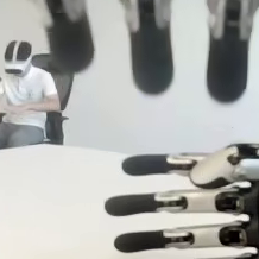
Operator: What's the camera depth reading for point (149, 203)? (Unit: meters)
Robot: Somewhere near 0.29 metres.
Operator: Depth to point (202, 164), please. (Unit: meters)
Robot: Close to 0.24 metres.
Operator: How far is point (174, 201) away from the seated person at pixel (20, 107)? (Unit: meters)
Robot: Straight line: 2.83 metres.
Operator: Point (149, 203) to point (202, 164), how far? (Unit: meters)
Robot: Close to 0.06 metres.
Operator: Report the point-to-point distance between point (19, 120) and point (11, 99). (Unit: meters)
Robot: Looks like 0.15 metres.
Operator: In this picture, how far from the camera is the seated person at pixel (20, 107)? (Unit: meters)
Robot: 3.01 metres, roughly.
